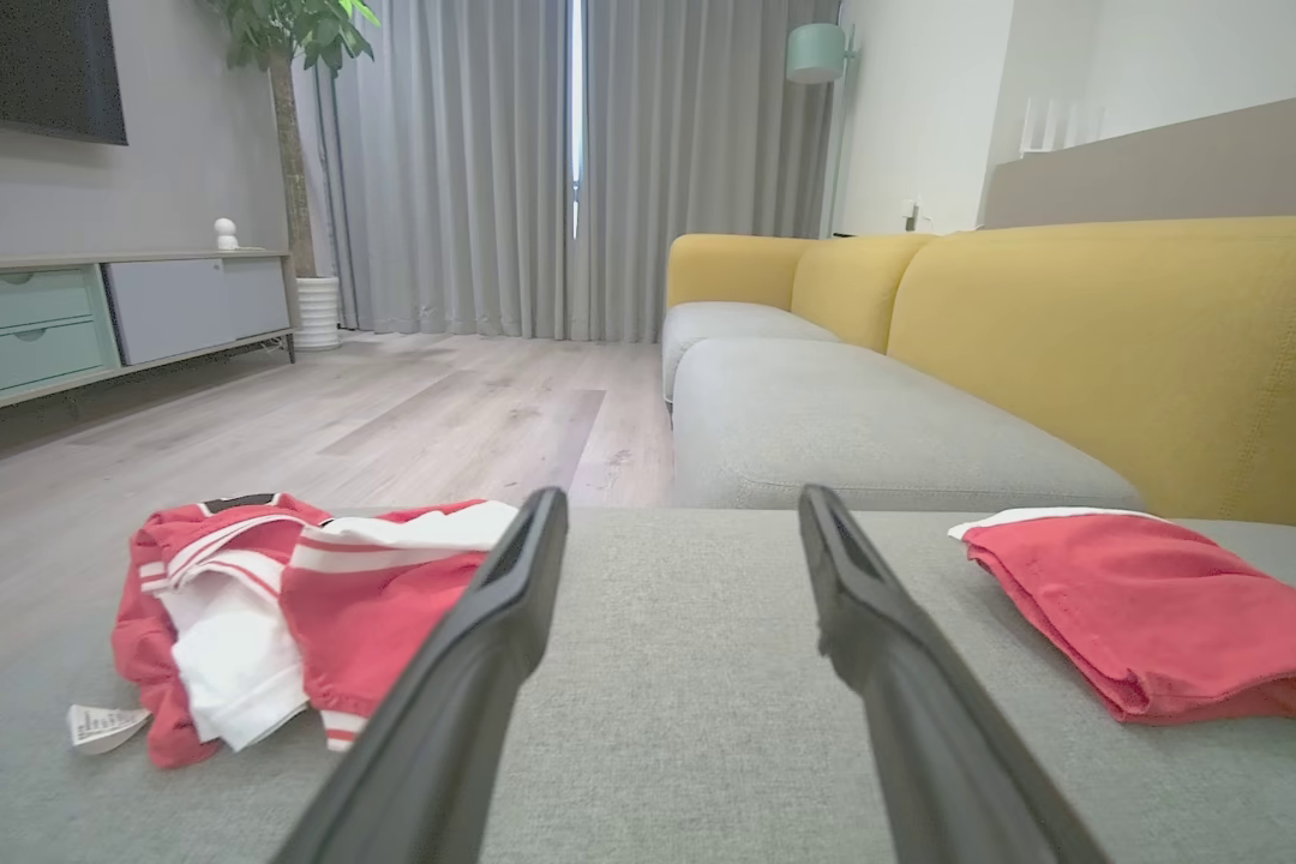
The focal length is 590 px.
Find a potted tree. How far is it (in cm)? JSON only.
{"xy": [291, 144], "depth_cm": 274.2}
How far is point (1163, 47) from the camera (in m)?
1.422
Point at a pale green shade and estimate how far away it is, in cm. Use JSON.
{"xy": [817, 52], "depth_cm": 281.7}
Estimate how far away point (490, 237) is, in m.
3.561
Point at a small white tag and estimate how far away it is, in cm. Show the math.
Pixel: (105, 723)
Opposite edges: (69, 728), (137, 733)
Span in pixels = sqrt((137 - 69)**2 + (733 - 728)**2) = 68 px
Real span ~ 2.6 cm
Distance = focal length * real span / span in pixels = 590 * 2.6 / 68 = 22.6 cm
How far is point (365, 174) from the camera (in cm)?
340.4
